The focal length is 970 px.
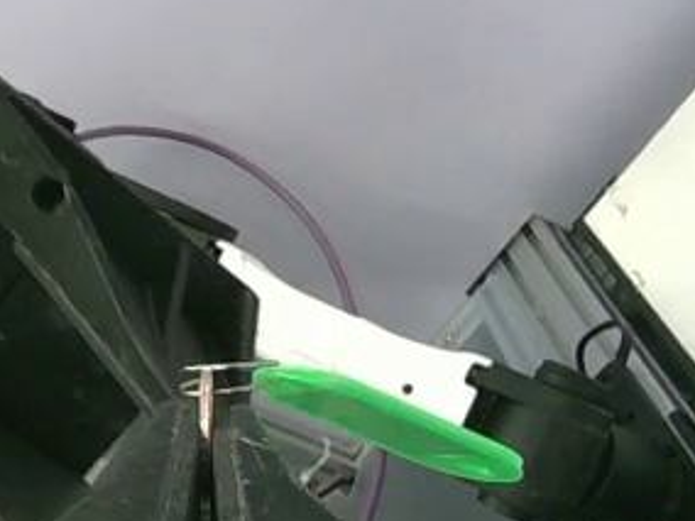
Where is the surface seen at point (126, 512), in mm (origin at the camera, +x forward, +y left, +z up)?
(94, 22, -25)

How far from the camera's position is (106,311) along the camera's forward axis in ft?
0.656

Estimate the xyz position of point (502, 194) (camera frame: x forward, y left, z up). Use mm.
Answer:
(824, -126, 54)

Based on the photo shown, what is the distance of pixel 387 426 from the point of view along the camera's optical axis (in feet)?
0.490

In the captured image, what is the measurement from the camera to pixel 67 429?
0.812ft

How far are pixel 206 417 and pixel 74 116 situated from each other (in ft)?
2.053

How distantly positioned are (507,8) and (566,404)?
0.332m

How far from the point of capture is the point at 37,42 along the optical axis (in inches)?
26.71

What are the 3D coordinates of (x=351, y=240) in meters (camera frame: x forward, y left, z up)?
(0.820, -0.001, 0.016)

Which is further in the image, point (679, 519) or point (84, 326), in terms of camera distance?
point (679, 519)

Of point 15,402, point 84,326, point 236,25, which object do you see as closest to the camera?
point 84,326

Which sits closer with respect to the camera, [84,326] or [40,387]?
[84,326]

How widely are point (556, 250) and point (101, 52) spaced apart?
1.278 feet

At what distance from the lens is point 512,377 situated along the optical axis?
1.785 ft

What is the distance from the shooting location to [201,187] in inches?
30.28

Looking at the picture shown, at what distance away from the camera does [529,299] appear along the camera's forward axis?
80.2 cm

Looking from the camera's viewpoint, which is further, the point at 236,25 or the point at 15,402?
the point at 236,25

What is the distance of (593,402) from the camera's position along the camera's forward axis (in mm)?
559

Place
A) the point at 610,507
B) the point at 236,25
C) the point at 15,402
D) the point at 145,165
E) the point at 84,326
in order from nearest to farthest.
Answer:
the point at 84,326, the point at 15,402, the point at 610,507, the point at 236,25, the point at 145,165

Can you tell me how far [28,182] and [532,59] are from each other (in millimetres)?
609

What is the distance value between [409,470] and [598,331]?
0.221 m

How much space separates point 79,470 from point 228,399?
13.1 centimetres

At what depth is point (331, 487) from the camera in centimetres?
89.7
